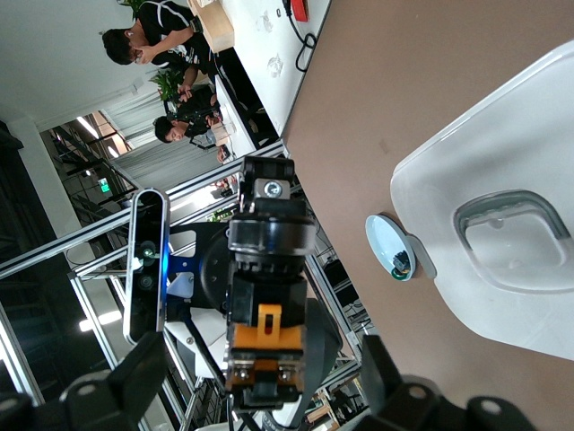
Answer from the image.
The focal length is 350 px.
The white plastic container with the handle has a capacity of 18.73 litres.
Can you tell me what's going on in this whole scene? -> This looks like an indoor robotics workspace seen sideways, with black machinery that has an orange part and a metal frame behind it. A white plastic container with a handle and a small pale blue round dish are on a brown surface. In the background, people in dark clothes sit at a white table.
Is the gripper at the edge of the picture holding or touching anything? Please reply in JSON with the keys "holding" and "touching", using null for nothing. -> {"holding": null, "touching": null}
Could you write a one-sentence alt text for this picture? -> A sideways view of a robotics workspace, with black and orange machinery in front of a brown surface and people sitting at a table behind.
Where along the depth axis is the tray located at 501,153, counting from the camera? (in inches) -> 10.6 in.
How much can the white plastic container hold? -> 18.73 litres
